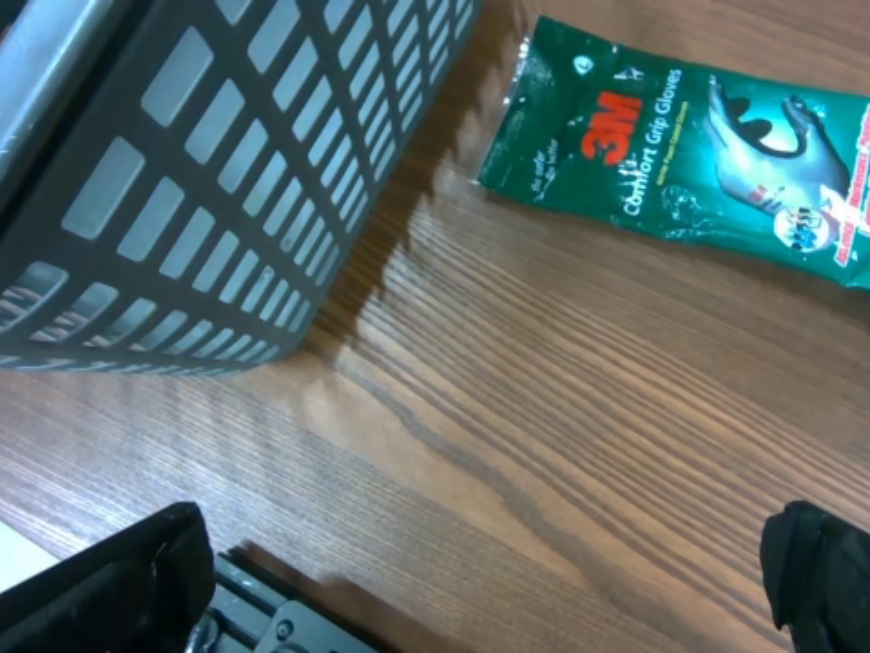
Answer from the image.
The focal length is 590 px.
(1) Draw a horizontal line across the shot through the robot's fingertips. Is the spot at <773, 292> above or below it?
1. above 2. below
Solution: 1
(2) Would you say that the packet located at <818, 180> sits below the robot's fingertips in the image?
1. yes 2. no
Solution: 2
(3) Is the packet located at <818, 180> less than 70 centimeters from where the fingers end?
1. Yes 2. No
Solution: 1
